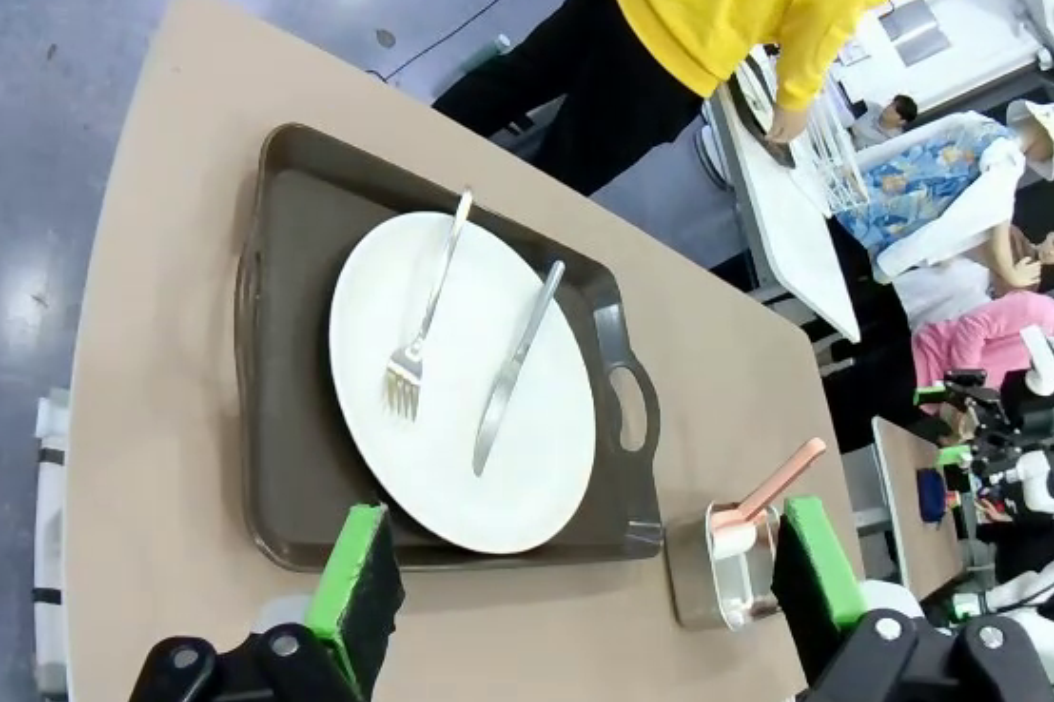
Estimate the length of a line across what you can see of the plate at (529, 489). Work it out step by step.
Physical size ≈ 25.2 cm
Opposite edges: (387, 221), (536, 544)
Apparent size = sqrt((536 - 387)^2 + (544 - 221)^2) = 356 px
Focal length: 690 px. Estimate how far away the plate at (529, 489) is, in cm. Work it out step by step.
Distance = focal length * physical size / apparent size = 690 * 25.2 / 356 = 48.8 cm
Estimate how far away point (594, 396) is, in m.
0.63
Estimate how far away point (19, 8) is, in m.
0.97
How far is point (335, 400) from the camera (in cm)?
41.2
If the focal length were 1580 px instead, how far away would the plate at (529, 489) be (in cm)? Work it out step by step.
Distance = focal length * physical size / apparent size = 1580 * 25.2 / 356 = 111.8 cm
